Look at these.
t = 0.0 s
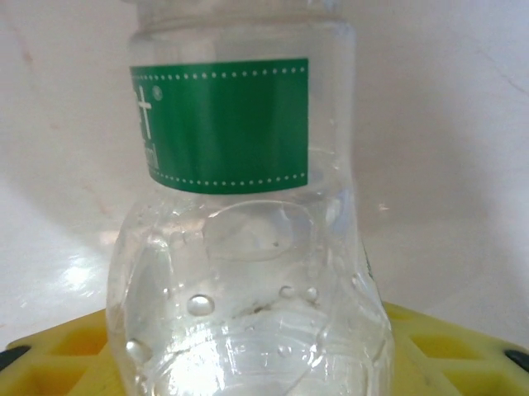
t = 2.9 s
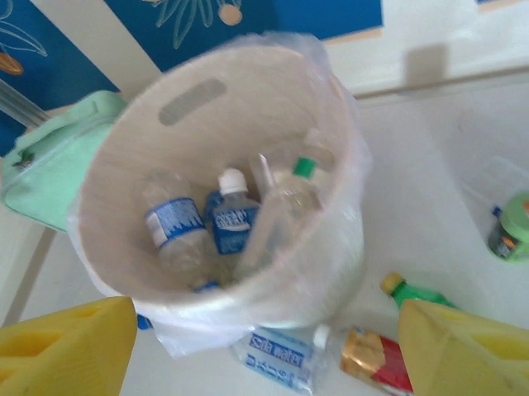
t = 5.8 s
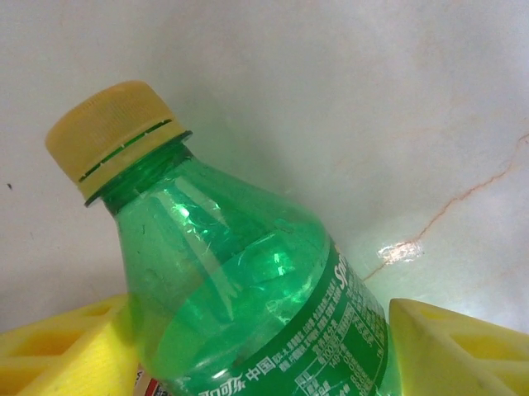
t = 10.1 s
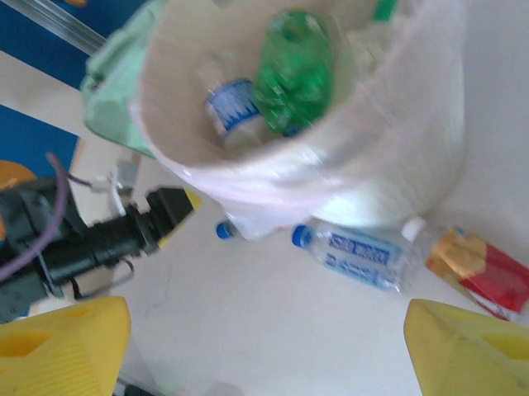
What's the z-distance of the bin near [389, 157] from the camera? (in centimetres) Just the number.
20.1
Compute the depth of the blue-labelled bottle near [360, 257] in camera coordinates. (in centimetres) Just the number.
37.8
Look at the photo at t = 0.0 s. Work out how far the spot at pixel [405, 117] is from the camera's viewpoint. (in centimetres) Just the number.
10.8
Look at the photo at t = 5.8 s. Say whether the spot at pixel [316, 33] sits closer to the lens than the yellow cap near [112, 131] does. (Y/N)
N
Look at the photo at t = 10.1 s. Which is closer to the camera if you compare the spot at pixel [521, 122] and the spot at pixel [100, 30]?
spot at pixel [521, 122]
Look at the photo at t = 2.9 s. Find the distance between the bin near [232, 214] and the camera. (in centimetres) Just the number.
35.2
